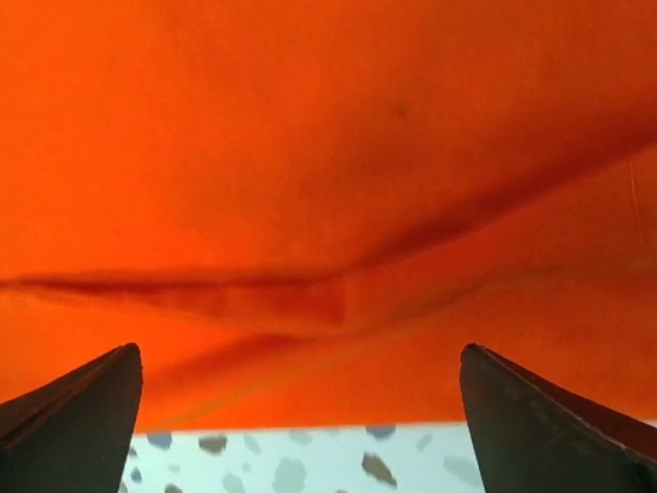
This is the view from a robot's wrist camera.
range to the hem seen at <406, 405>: 21 centimeters
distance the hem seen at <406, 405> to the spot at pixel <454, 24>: 13 centimeters
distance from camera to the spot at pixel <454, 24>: 15 centimeters
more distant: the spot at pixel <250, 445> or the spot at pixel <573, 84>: The spot at pixel <250, 445>
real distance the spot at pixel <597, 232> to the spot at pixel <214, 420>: 18 centimeters
